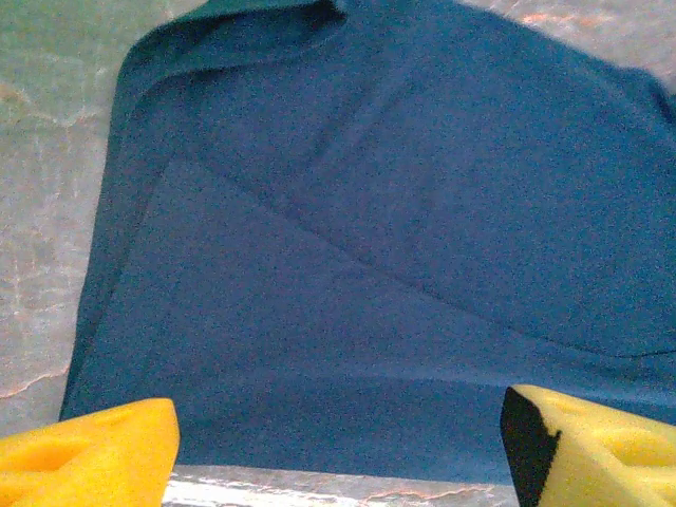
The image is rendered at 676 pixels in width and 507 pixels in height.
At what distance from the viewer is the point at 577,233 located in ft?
0.905

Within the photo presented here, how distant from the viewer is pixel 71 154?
20.2 cm

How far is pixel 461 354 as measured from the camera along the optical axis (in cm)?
24.7

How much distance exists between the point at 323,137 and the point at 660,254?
255mm

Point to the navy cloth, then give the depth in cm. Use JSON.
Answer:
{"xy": [380, 211], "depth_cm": 24.4}

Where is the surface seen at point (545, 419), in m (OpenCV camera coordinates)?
(0.039, 0.030, 0.075)

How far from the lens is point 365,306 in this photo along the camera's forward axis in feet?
0.774

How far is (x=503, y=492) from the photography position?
0.251m

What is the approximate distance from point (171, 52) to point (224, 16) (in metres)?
0.036

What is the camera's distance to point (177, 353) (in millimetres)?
207

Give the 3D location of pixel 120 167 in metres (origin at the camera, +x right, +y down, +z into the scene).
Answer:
(-0.107, -0.044, 0.208)

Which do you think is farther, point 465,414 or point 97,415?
point 465,414

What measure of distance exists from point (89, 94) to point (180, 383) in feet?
0.499

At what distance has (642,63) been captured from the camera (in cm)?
31.7

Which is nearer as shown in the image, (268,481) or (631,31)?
(268,481)

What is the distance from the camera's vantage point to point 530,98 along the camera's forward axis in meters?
0.280

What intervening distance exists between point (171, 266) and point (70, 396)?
0.075 metres

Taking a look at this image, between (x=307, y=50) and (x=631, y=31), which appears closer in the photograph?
(x=307, y=50)
